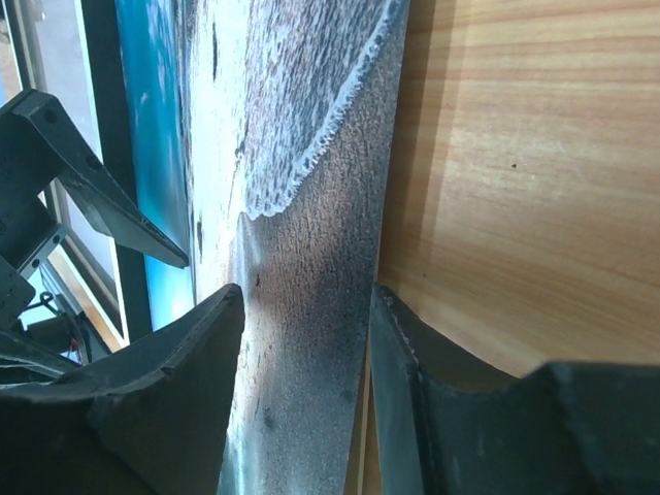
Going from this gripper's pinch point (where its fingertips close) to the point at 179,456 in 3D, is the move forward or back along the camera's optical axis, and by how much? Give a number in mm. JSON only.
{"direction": "back", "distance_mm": 65}

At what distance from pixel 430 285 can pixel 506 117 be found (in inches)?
2.21

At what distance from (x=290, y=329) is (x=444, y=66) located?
0.394 feet

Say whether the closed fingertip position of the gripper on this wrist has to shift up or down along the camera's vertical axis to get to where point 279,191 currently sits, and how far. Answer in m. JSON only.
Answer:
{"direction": "up", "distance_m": 0.040}

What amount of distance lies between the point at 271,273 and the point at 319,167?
0.057m

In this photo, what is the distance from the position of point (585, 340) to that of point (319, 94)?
0.359 feet

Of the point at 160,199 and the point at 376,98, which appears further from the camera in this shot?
the point at 160,199

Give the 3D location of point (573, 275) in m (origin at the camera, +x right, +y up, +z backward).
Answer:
(0.059, -0.007, -0.109)

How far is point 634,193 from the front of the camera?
0.314 feet

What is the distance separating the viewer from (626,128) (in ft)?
0.308

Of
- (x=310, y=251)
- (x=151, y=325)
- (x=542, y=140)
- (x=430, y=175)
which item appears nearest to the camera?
(x=542, y=140)

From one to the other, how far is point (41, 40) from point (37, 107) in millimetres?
325

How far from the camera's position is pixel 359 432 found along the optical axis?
176 mm

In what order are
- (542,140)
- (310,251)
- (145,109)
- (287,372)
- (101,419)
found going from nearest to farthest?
(101,419) < (542,140) < (310,251) < (287,372) < (145,109)

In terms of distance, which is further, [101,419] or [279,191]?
[279,191]

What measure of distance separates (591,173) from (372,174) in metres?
0.062

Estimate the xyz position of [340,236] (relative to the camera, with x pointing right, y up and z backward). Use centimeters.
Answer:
(0.4, 0.4, -15.8)

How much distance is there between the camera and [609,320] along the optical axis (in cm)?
10.6

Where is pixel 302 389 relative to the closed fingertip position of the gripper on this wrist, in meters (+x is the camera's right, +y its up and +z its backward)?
(-0.001, -0.044, -0.043)

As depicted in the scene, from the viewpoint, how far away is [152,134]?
284 mm

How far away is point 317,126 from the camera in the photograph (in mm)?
156

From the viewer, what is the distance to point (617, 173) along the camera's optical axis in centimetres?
9.7

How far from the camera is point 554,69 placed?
0.332 ft

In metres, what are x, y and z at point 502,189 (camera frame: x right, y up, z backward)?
(0.045, 0.015, -0.118)

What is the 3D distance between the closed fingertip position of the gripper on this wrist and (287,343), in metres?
0.053

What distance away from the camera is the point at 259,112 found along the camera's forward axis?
0.592 feet

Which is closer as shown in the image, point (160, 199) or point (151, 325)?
point (160, 199)
